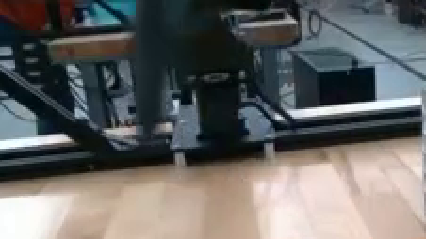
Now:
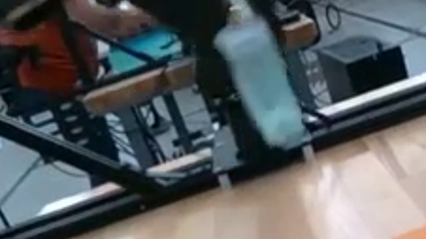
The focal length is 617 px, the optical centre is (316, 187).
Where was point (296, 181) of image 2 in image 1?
[252, 175]
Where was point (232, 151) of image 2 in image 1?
[194, 132]
